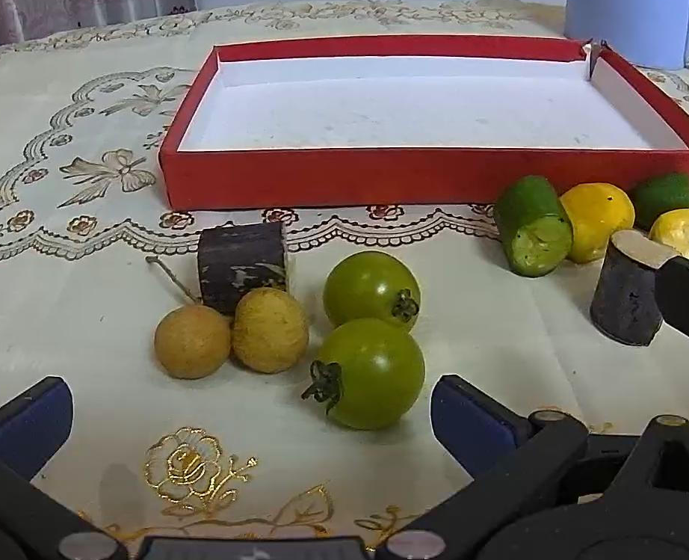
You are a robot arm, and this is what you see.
range to point (500, 87) (millimeters):
401
range to point (459, 160) (millimeters):
259
range to point (95, 537) (millimeters):
60
range to point (191, 259) (millimeters):
247
